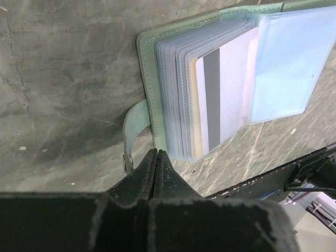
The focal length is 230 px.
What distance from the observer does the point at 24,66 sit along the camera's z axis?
0.102m

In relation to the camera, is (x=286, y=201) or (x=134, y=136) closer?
(x=134, y=136)

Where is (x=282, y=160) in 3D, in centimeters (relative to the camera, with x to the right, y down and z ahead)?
(18.5, 5.4, 36.2)

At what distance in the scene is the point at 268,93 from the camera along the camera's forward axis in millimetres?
185

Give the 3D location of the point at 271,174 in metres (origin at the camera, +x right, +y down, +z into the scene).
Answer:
(0.170, 0.079, 0.368)

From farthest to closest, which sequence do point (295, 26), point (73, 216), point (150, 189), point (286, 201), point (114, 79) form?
point (286, 201)
point (295, 26)
point (114, 79)
point (150, 189)
point (73, 216)

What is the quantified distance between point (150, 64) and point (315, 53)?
0.125 meters

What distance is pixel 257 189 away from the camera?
0.369 meters

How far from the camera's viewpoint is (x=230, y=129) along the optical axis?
0.187m

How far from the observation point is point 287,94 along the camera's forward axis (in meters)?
0.190

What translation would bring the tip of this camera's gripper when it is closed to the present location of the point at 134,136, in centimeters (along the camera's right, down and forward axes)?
(-1.6, -1.1, 0.4)

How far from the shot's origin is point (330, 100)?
1.107 feet

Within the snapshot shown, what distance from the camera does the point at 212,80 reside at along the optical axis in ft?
0.460

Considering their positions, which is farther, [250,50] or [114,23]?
[250,50]

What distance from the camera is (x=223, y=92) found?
0.503 feet

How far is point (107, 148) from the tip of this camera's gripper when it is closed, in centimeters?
3.5

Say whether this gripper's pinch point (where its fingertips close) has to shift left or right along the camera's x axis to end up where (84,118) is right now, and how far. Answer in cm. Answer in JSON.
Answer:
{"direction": "left", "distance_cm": 4.2}

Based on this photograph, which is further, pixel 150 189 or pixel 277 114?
pixel 277 114

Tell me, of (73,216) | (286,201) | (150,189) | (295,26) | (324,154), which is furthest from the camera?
(286,201)

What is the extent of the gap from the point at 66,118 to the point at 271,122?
0.229 m

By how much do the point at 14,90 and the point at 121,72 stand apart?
53 millimetres

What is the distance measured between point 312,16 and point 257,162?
20.4 cm

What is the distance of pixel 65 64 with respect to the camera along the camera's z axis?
0.362ft

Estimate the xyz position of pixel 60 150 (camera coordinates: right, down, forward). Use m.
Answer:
(-0.064, 0.015, 0.135)

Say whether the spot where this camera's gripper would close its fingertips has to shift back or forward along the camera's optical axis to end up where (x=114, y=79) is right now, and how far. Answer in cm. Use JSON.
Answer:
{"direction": "back", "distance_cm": 2.0}

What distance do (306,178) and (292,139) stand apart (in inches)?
6.78
